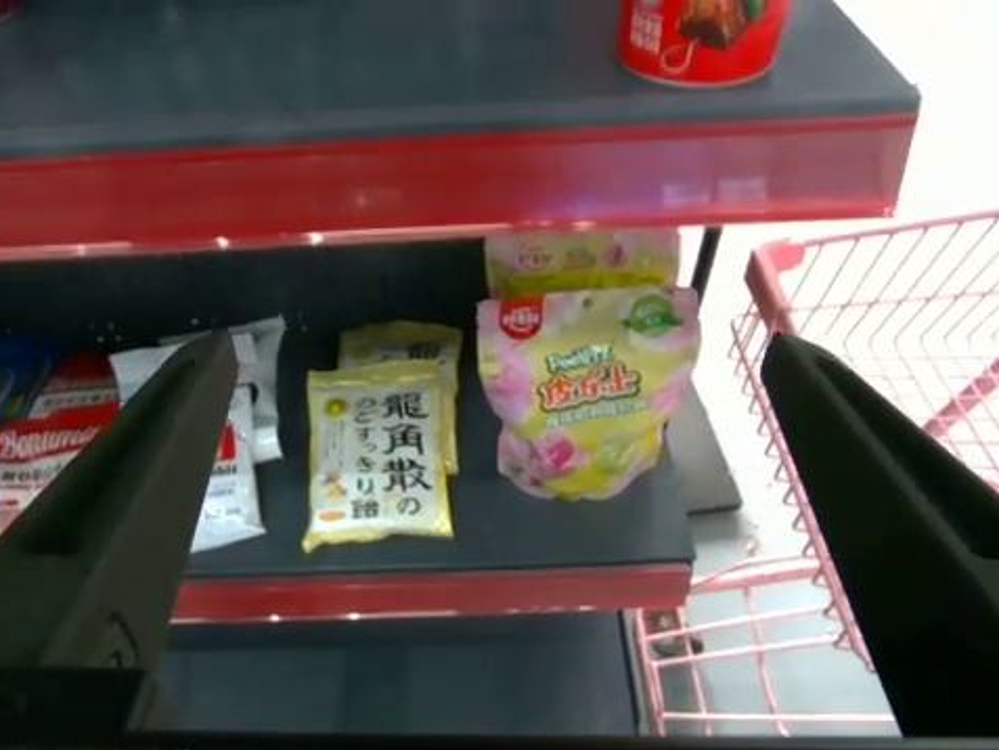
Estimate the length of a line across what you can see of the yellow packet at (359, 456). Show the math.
Real span ≈ 11.9 cm
Edges: (310, 460), (438, 450)
Span in the image = √((438 - 310)² + (460 - 450)²) = 128 px
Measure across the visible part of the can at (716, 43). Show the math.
Real span ≈ 6.0 cm
Edges: (620, 43), (778, 43)
Span in the image = 778 - 620 = 158 px
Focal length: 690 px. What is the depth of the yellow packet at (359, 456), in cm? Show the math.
Depth = focal length × real span / span in the image = 690 × 11.9 / 128 = 64.1 cm
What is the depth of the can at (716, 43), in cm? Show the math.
Depth = focal length × real span / span in the image = 690 × 6.0 / 158 = 26.2 cm
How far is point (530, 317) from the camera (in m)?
0.534
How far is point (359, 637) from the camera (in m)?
0.948
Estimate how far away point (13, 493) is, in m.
0.637
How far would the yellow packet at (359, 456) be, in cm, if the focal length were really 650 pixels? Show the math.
Depth = focal length × real span / span in the image = 650 × 11.9 / 128 = 60.4 cm
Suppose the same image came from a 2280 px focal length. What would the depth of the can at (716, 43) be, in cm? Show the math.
Depth = focal length × real span / span in the image = 2280 × 6.0 / 158 = 86.6 cm
